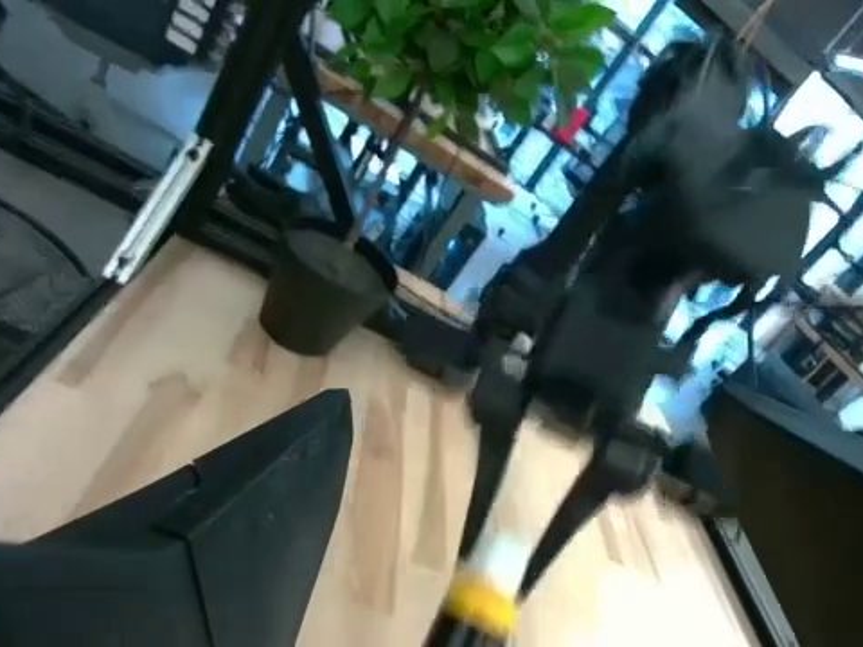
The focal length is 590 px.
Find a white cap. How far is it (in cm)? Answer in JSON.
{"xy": [498, 563], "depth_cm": 26.4}
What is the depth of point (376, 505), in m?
0.472
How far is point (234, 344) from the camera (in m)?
0.519
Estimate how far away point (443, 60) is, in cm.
40.2
